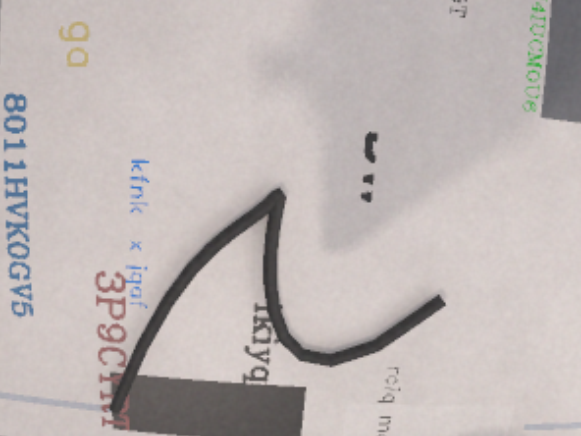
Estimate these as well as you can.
The distance between the camera and the spot at x=320, y=20 comes out to 21.9 cm.
The estimated distance from the spot at x=379, y=364 to the spot at x=525, y=6 is 15.3 cm.
From the lens, the spot at x=24, y=293 is about 24.2 cm away.
The z-distance from the camera to the spot at x=379, y=364 is 25.3 cm.
The camera sees the spot at x=226, y=279 at a depth of 24.2 cm.
